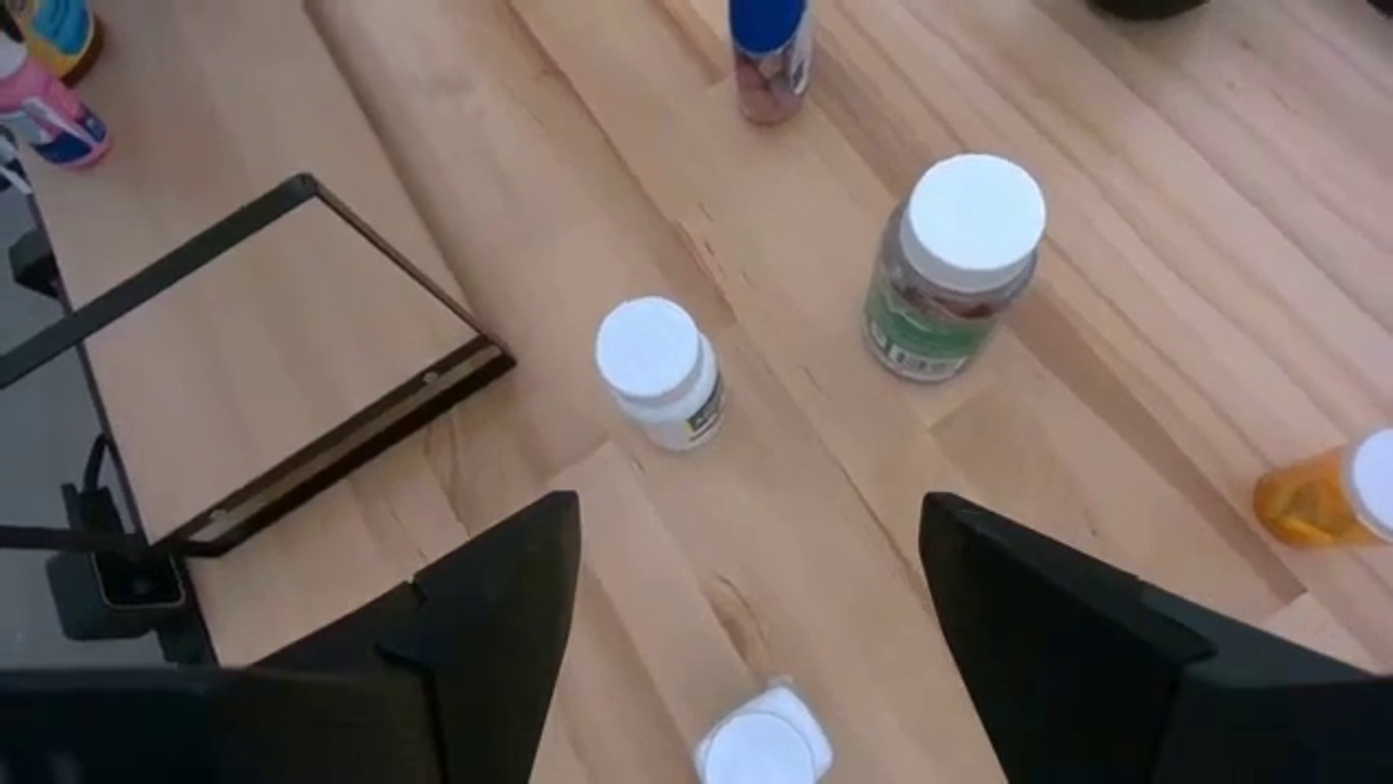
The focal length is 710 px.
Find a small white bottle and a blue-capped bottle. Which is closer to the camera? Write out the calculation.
Small white bottle: at (656, 356), depth: about 28.8 cm
Blue-capped bottle: at (775, 68), depth: about 37.1 cm
Compare the depths: 28.8 < 37.1
Answer: small white bottle
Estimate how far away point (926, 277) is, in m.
0.27
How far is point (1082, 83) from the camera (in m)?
0.40
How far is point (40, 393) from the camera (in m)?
0.41
